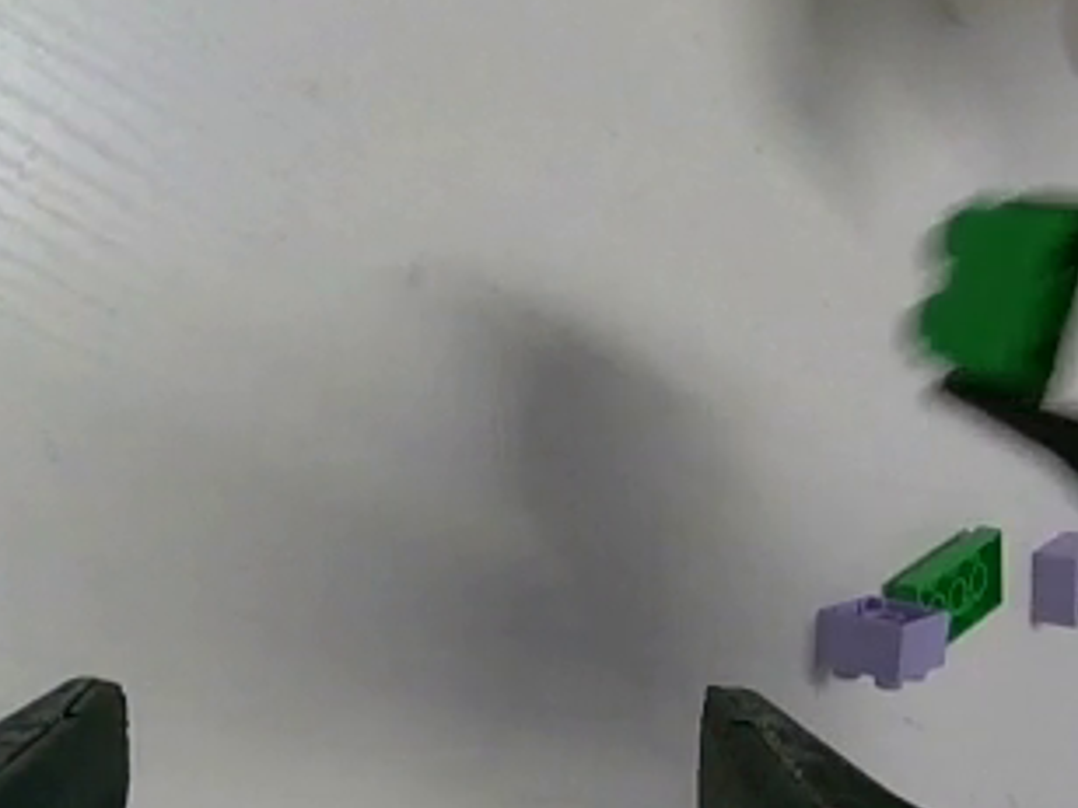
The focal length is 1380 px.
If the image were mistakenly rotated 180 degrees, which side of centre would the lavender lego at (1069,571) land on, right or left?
left
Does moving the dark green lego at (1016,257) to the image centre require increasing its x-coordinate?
no
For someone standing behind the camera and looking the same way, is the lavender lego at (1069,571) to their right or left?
right
